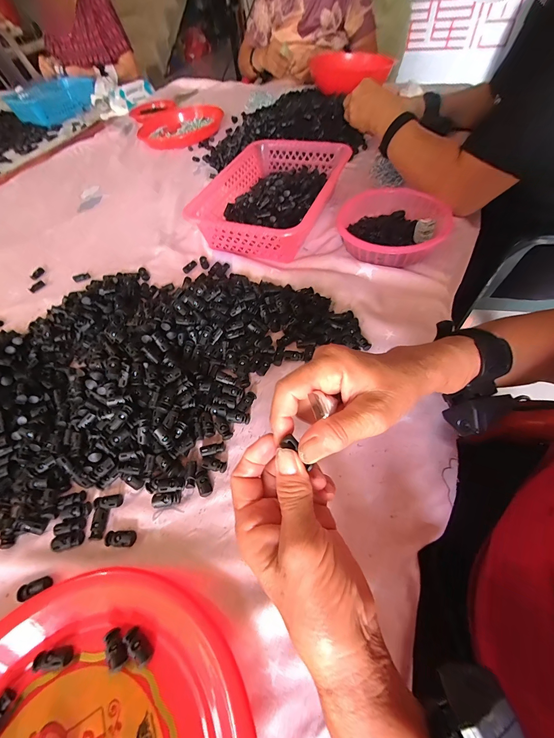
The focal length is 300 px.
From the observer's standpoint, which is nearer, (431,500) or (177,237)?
(431,500)

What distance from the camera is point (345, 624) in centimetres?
15.7

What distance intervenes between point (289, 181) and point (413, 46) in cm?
169.8

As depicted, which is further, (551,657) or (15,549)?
(15,549)

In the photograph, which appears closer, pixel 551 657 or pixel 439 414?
pixel 551 657

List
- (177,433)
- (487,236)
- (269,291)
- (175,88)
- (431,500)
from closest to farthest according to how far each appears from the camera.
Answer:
(431,500) → (177,433) → (269,291) → (487,236) → (175,88)

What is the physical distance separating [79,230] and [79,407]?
0.45 m

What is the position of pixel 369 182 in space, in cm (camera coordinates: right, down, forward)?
(19.4, -39.0, 62.1)

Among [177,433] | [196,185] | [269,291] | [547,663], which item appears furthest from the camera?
[196,185]

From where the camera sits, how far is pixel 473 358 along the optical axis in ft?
0.86

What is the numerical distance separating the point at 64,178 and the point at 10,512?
2.643 feet

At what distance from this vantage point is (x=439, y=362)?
24.4 cm

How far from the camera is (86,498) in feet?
1.04

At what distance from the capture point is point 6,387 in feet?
1.23

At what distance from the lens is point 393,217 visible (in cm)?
50.8

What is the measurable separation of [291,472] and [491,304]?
2.196ft

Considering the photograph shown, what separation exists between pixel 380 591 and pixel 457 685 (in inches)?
3.21

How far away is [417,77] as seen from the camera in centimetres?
168.6

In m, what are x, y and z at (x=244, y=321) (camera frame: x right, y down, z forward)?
(-0.046, -0.068, 0.425)

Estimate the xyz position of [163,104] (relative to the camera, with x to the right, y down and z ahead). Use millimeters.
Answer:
(-373, -870, 973)

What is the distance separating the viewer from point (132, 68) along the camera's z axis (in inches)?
46.60

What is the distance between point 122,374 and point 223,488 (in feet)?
0.57

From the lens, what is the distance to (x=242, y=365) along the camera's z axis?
376 mm
